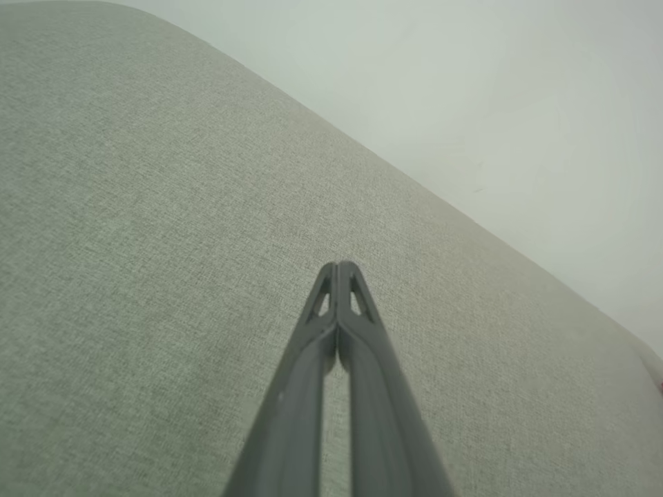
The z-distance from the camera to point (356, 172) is 0.365 m.
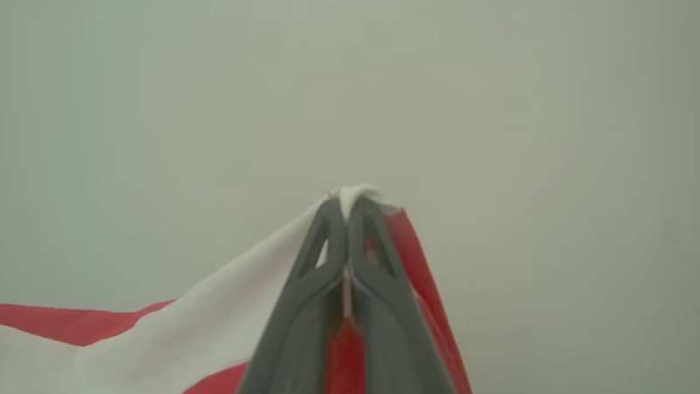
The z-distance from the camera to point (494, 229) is 0.441 m.
